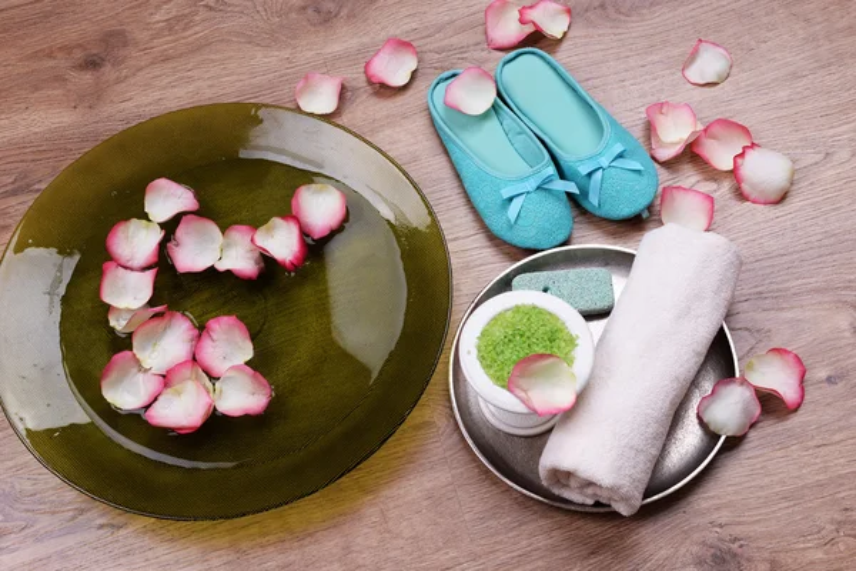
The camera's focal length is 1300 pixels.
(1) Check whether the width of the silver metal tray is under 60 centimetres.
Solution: Yes
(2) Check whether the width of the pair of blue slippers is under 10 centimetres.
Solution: No
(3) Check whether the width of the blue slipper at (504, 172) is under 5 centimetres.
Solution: No
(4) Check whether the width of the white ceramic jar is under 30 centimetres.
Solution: Yes
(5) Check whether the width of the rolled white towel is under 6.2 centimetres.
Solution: No
